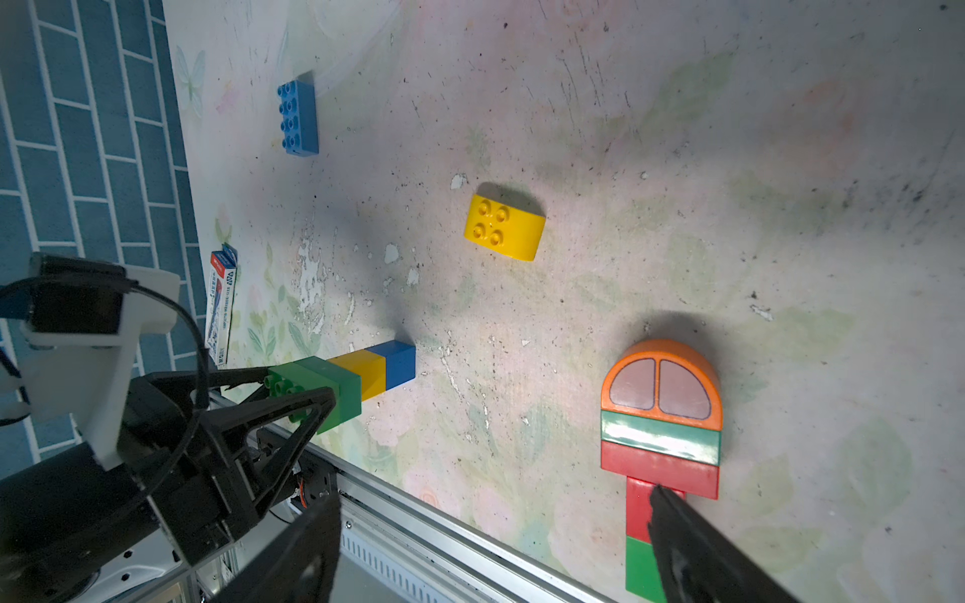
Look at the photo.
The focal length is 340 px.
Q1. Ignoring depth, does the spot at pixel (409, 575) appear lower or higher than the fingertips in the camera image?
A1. lower

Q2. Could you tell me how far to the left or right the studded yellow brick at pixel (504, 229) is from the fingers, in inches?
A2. 0.4 right

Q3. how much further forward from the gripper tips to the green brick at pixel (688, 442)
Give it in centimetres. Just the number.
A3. 7.4

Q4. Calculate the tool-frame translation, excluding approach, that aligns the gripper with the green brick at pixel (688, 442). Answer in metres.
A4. 0.108 right, then 0.054 down

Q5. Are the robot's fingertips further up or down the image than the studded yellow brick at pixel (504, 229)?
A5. down

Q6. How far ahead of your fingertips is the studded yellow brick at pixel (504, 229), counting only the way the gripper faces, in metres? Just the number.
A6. 0.180

